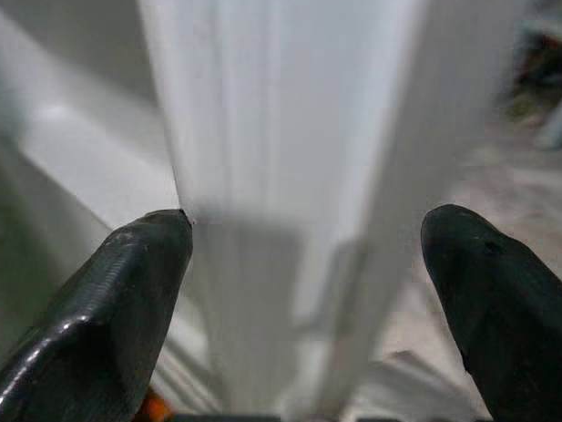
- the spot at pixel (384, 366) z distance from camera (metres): 0.86
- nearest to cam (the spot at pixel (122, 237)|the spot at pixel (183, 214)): spot at pixel (122, 237)
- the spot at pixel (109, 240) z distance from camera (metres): 0.08
